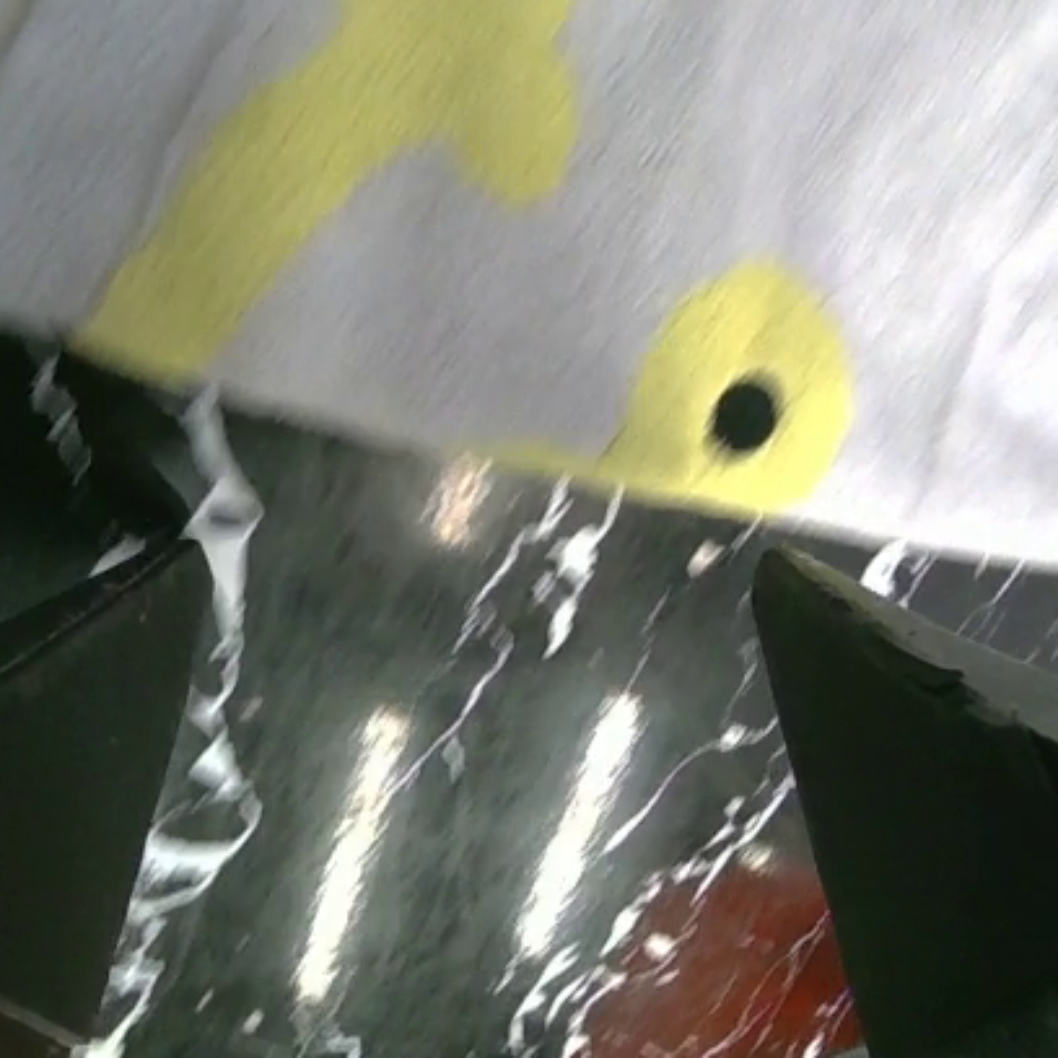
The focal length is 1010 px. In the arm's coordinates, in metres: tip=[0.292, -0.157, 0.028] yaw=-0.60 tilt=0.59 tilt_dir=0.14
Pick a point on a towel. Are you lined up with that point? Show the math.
Towel: at (820, 169)
Spot straight below the gripper: (418, 509)
Error right in the image ≈ 0.073 m
Error up in the image ≈ 0.049 m
Image right, in the arm's axes = (cos(yaw), sin(yaw)) = (cos(-0.60), sin(-0.60)) = (0.825, -0.565)
Image up, in the arm's axes = (-sin(yaw), cos(yaw)) = (0.565, 0.825)
Move = error right * image right + error up * image up = 0.073 * (0.825, -0.565) + 0.049 * (0.565, 0.825) = (0.088, -0.001) m
New position = tip + move = (0.292, -0.157) + (0.088, -0.001) = (0.380, -0.158) m
Distance to move = sqrt(0.088^2 + (-0.001)^2) = 0.088 m
Lined up (within 0.02 m)? 0.088 >= 0.02, so no
